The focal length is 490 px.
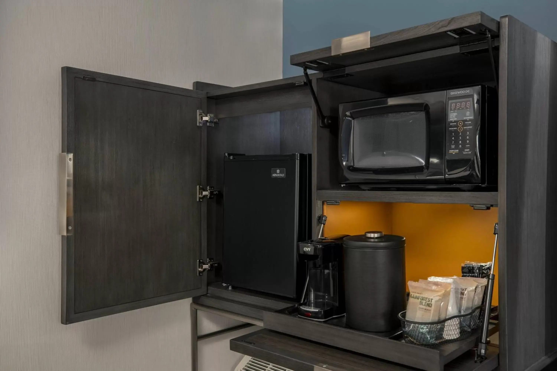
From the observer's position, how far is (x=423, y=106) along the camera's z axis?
4.72ft

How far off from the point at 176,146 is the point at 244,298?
0.70 meters

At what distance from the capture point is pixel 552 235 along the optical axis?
152cm

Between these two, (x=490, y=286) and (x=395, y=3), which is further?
(x=395, y=3)

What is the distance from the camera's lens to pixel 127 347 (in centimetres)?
213

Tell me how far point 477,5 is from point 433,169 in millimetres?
918

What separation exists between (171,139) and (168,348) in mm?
976

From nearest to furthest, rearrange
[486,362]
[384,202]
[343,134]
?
[486,362] < [343,134] < [384,202]

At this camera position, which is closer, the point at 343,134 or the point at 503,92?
the point at 503,92

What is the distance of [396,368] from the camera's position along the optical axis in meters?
1.32

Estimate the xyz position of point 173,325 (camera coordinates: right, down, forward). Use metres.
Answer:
(-0.49, 0.65, 2.29)

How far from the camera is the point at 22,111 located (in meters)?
1.80

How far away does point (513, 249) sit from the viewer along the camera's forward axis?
1.31m

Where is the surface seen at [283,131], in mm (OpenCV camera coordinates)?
(26, -299, 2691)

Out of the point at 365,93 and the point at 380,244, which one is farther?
the point at 365,93

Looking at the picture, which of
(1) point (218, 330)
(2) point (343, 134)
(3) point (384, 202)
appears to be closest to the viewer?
(2) point (343, 134)

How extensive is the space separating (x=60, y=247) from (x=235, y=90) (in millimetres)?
951

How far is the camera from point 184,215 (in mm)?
2111

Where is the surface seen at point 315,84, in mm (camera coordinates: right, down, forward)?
(134, -366, 1771)

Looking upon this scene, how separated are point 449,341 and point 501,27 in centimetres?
84

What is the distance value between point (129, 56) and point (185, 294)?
106 cm

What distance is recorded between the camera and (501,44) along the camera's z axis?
1.28m

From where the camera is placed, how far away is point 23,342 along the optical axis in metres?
1.82
